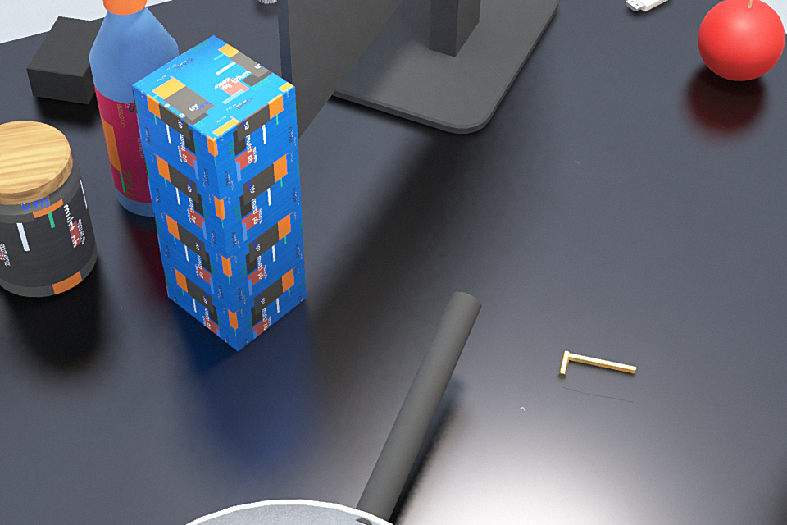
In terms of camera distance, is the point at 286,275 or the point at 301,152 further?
the point at 301,152

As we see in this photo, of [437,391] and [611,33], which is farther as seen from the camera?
[611,33]

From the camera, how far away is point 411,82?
1121 millimetres

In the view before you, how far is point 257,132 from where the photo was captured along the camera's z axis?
0.816 meters

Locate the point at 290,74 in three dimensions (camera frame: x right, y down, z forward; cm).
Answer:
(-7.0, -12.7, 89.1)

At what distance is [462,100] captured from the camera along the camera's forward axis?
110.6 centimetres

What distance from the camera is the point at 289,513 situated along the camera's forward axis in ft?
2.637

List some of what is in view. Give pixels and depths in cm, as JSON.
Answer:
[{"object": "box", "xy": [65, 61], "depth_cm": 110.0}]

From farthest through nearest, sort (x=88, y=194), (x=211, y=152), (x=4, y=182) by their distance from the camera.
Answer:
(x=88, y=194), (x=4, y=182), (x=211, y=152)

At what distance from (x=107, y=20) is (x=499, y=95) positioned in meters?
0.350

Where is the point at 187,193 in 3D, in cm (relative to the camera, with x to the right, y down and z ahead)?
(-13.3, -4.5, 85.0)

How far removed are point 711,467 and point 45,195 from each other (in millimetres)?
485

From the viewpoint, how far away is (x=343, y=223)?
102.3cm

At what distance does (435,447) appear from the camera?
88.5 cm

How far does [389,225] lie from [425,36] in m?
0.223

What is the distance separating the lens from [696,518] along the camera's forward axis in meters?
0.851

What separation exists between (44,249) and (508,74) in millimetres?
428

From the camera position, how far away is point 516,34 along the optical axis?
116.7cm
